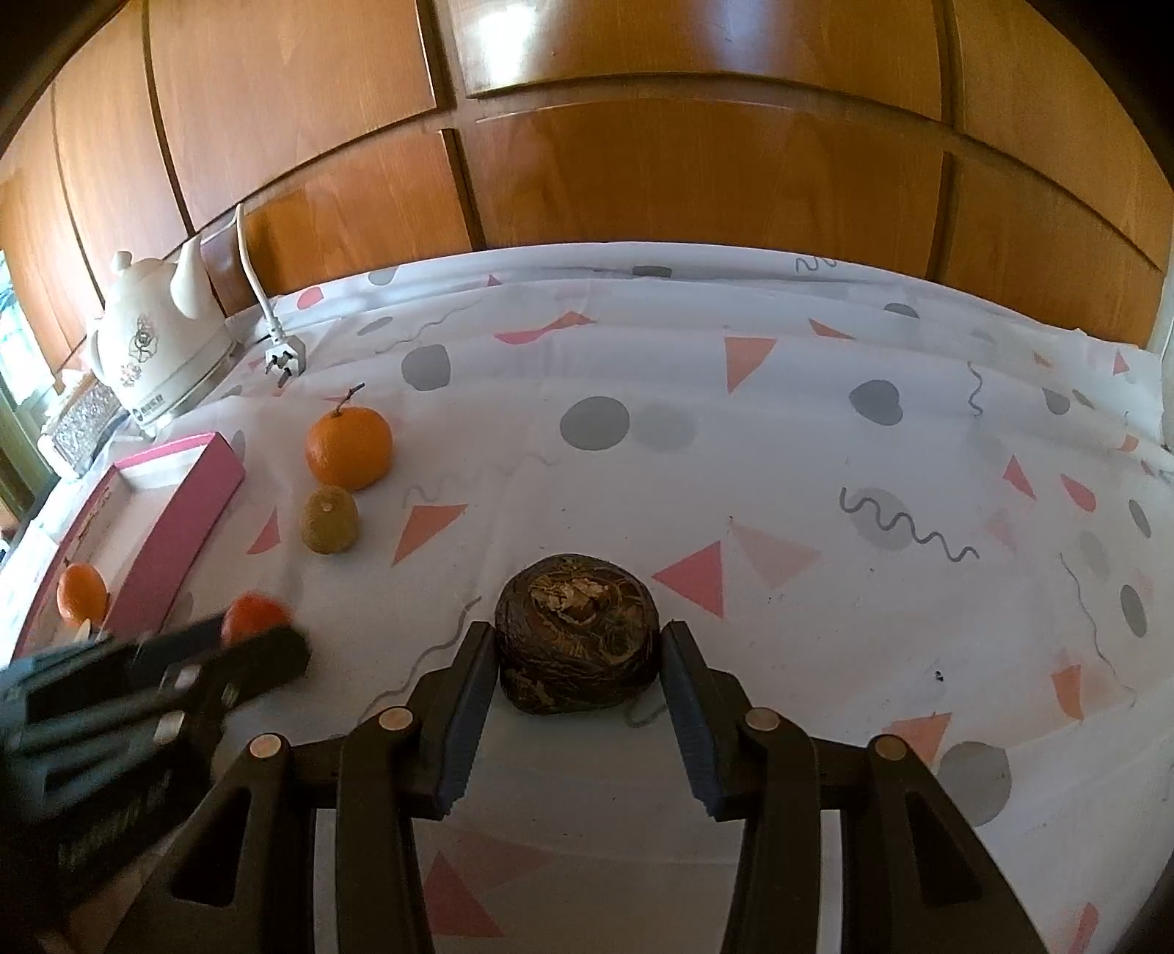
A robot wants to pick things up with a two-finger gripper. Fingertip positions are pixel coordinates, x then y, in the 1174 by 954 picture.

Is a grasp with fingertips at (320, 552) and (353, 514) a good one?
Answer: No

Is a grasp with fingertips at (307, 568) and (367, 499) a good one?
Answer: Yes

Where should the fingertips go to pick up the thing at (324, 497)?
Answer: [[293, 569], [382, 497]]

